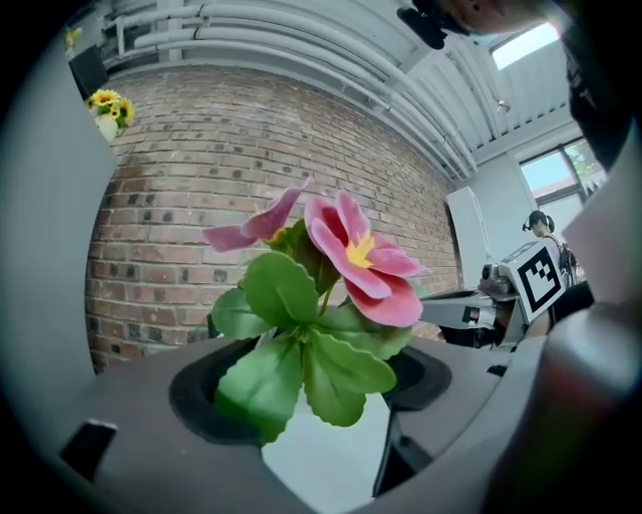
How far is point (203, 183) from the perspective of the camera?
403mm

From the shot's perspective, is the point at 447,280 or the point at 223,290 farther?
the point at 447,280

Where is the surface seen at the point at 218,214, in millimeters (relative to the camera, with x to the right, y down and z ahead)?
(-324, -134, 416)

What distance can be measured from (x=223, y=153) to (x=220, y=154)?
12mm

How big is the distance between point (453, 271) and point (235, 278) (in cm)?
170.0

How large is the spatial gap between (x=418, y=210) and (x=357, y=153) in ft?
2.022

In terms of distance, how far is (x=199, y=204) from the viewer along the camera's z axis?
0.391m

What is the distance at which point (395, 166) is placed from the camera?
97.1 centimetres

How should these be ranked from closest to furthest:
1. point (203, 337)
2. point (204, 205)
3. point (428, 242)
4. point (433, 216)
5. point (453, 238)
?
point (203, 337) → point (204, 205) → point (428, 242) → point (433, 216) → point (453, 238)

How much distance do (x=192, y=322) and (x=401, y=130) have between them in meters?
2.137

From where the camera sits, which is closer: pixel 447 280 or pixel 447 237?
pixel 447 280

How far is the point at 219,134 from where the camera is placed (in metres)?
0.443

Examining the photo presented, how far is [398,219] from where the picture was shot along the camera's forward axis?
832mm

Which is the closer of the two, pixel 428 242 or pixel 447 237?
pixel 428 242

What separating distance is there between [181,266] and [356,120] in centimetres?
135.2

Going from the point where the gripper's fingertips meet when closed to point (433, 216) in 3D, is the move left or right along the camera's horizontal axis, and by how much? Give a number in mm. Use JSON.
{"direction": "right", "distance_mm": 978}

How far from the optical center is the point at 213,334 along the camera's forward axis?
28.3 cm

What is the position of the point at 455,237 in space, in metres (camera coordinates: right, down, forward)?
(1.505, -0.216, 1.356)

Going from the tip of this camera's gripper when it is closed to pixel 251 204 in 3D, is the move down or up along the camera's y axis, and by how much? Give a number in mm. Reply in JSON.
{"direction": "up", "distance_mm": 230}

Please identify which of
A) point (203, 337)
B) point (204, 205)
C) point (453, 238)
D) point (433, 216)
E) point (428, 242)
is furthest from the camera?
point (453, 238)

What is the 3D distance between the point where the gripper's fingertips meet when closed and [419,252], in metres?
1.007

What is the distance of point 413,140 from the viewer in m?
1.318

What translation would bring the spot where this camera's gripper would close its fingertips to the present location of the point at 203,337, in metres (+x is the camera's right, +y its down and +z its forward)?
(-0.342, 0.177, 0.226)

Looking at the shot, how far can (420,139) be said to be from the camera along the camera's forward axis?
50.07 inches

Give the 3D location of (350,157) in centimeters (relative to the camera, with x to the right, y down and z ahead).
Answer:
(16.5, -55.4, 74.5)

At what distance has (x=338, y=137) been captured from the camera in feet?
2.437

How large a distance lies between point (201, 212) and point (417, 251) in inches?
43.76
